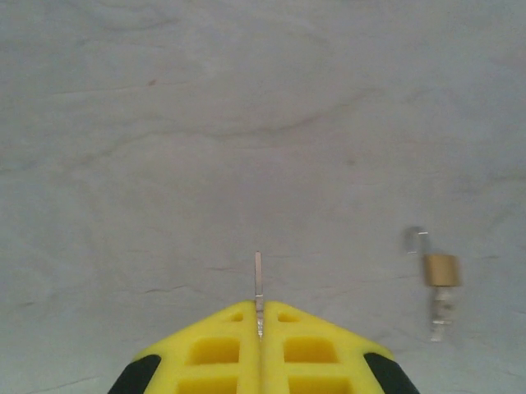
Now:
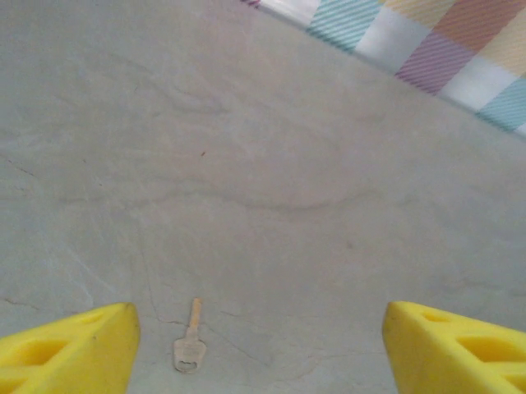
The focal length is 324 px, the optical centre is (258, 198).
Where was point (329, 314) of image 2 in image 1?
[335, 246]
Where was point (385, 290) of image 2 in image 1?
[398, 205]
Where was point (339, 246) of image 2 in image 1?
[337, 165]
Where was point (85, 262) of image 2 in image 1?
[31, 243]
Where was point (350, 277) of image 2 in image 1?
[355, 198]
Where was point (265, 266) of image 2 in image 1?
[251, 205]
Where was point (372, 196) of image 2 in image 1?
[372, 96]
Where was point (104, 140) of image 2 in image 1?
[21, 90]
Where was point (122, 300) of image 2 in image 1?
[85, 278]
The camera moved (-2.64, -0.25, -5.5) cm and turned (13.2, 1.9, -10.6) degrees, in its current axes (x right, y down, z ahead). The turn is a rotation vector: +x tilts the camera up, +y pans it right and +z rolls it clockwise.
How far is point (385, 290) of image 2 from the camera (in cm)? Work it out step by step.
In image 1: (398, 205)
Lens distortion: small
Corrected for the turn = (398, 205) rotated by (-13.2, -1.9, 10.6) degrees = (380, 306)
Parallax in y = 306 - 290 = 16 px
Pixels from centre = 306 - 198 = 108 px
Depth = (focal length × move down - pixels from centre × move ahead) / parallax = (324 × (-0.25) - 108 × (-5.5)) / 16 = (-81 - (-594)) / 16 = 513 / 16 = 32.1 cm
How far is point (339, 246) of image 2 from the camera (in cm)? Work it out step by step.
In image 1: (337, 165)
Lens distortion: small
Corrected for the turn = (337, 165) rotated by (-13.2, -1.9, 10.6) degrees = (324, 254)
Parallax in x = 324 - 339 = -15 px
Pixels from centre = 324 - 258 = 66 px
Depth = (focal length × move right - pixels from centre × move ahead) / parallax = (324 × (-2.64) - 66 × (-5.5)) / (-15) = (-855.36 - (-363)) / (-15) = -492.36 / (-15) = 32.8 cm
